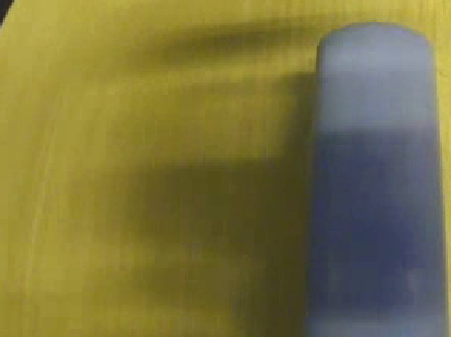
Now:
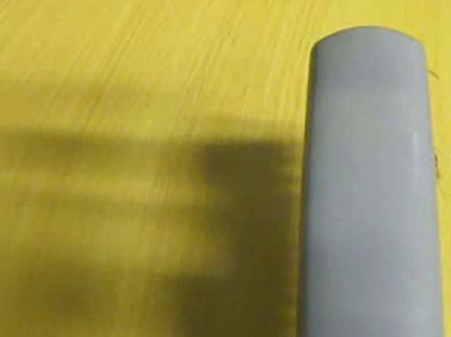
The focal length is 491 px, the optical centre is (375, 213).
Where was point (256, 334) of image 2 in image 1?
out of view
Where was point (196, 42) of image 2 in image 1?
hidden
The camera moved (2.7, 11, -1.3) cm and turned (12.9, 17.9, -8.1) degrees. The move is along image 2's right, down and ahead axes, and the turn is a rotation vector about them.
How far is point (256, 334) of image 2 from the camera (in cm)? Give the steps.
In image 1: out of view, so can't triangulate
Estimated depth ≈ 20.2 cm
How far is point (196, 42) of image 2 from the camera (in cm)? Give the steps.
In image 1: hidden, so can't triangulate
Estimated depth ≈ 27.4 cm
